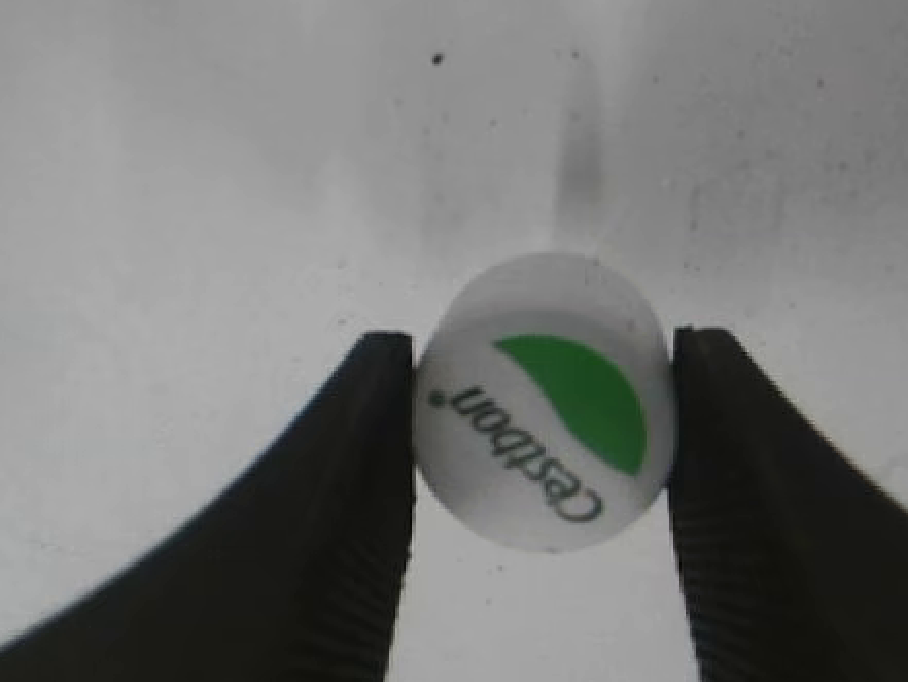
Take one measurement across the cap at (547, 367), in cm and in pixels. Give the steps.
Real size ~ 3.4 cm
Edges: (539, 550), (552, 254)
Size in the image = sqrt((552 - 539)**2 + (550 - 254)**2) = 296 px
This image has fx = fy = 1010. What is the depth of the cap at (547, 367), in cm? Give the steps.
Distance from the camera = focal length * real size / size in the image = 1010 * 3.4 / 296 = 11.6 cm
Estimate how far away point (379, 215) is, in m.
0.150
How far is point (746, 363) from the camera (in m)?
0.107
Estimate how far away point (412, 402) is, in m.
0.113
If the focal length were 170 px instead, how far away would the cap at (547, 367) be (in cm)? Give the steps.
Distance from the camera = focal length * real size / size in the image = 170 * 3.4 / 296 = 2.0 cm
